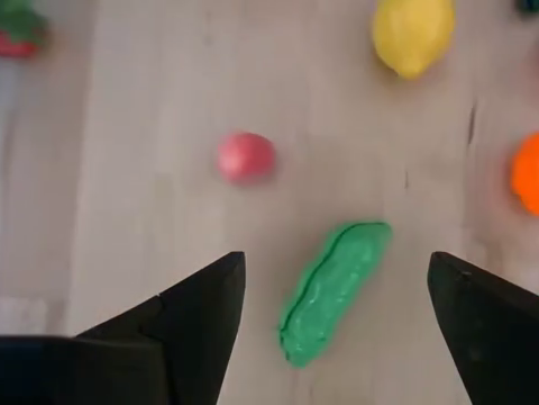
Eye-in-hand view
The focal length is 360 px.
<question>how long the green pepper at (335, 275) is?</question>
<answer>83 mm</answer>
<question>Estimate the green pepper at (335, 275)'s real width, not how big it looks in the image.</question>
<answer>30 mm</answer>
<question>So how far away from us is the green pepper at (335, 275) in this picture?</question>
<answer>187 mm</answer>
<question>Report the depth value at the lemon.</question>
<answer>183 mm</answer>
